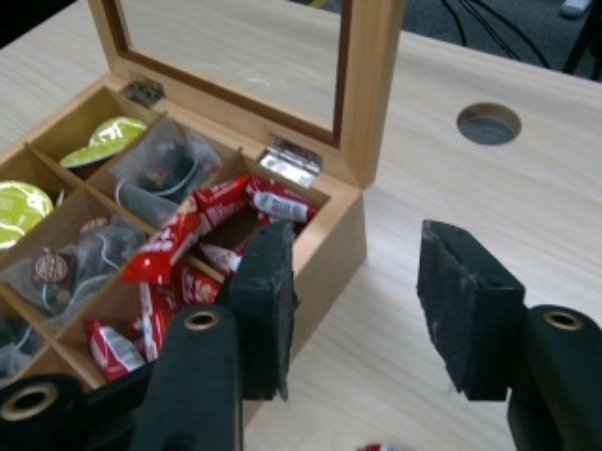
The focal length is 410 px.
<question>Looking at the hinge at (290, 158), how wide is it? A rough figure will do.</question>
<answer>2 cm</answer>
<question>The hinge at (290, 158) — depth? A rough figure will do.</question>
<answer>24 cm</answer>
